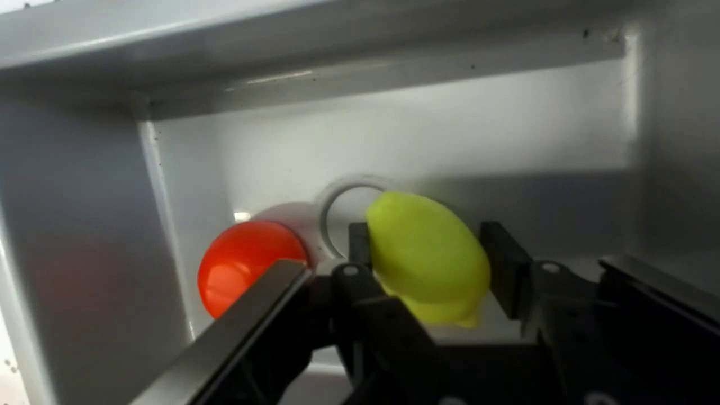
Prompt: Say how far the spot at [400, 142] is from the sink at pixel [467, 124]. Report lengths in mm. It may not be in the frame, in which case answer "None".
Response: 28 millimeters or so.

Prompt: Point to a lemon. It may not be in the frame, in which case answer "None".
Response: [428, 253]

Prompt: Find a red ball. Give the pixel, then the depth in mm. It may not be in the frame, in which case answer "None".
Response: [247, 264], 177 millimeters

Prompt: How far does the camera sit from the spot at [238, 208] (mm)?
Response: Close to 203 millimeters.

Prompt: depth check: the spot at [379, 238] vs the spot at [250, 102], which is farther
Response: Probably the spot at [250, 102].

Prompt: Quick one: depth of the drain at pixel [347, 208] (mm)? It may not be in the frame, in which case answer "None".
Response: The depth is 187 millimeters.

